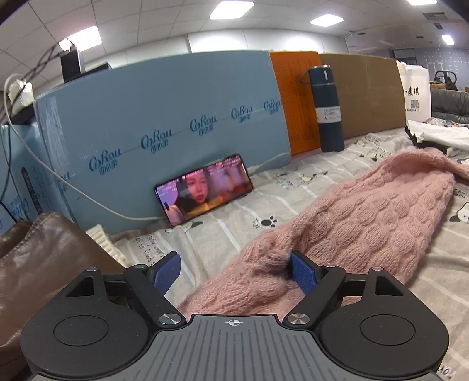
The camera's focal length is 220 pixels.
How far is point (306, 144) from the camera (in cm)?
51.6
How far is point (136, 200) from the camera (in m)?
0.31
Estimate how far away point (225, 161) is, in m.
0.35
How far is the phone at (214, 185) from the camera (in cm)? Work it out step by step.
Actual size ≈ 14.9 cm
Edge pixels: (162, 207), (247, 172)
Size in pixels = √((247 − 162)² + (207 − 172)²) = 92 px
Distance = focal length × actual size / size in pixels = 220 × 14.9 / 92 = 35.6 cm
